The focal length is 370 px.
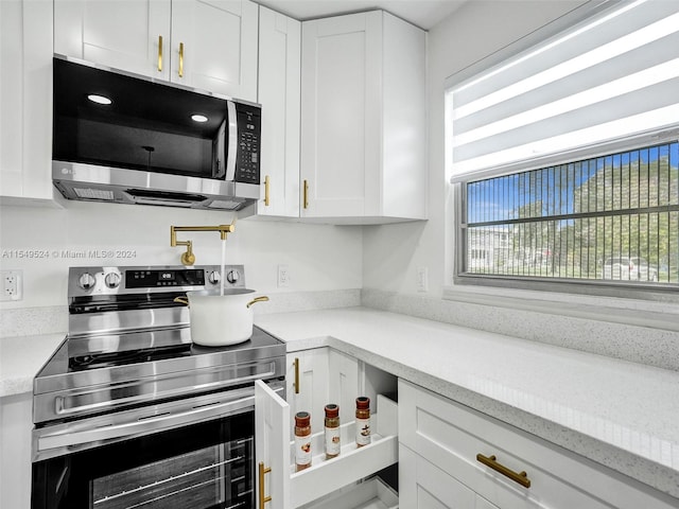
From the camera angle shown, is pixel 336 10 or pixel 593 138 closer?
pixel 593 138

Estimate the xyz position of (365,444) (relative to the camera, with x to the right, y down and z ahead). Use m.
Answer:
(0.08, 0.62, 1.20)

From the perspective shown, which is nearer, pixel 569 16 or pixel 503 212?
pixel 569 16

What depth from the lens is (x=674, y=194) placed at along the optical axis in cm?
114

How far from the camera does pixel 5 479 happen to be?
3.32 ft

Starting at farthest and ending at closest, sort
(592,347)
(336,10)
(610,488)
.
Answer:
(336,10) → (592,347) → (610,488)

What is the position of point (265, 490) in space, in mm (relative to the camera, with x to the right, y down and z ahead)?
(-198, 635, 991)

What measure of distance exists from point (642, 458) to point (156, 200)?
1.78m

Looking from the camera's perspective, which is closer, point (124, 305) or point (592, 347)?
point (592, 347)

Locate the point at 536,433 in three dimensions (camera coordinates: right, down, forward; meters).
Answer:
(0.42, 0.38, 0.79)

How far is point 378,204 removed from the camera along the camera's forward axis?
1.75 meters

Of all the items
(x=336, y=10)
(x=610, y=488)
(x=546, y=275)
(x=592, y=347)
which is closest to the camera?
(x=610, y=488)

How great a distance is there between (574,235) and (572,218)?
0.07 meters

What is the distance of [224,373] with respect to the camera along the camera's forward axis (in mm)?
1288

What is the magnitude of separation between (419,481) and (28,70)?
186cm

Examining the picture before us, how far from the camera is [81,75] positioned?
1302 millimetres

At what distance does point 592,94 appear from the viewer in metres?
1.30

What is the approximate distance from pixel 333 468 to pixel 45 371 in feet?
2.93

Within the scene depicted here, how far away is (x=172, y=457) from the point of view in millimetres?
1189

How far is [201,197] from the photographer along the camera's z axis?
1.61 m

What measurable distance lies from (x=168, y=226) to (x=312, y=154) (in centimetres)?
79

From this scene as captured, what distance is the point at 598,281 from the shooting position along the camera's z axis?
4.32 ft

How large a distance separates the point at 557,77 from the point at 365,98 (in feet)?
2.64
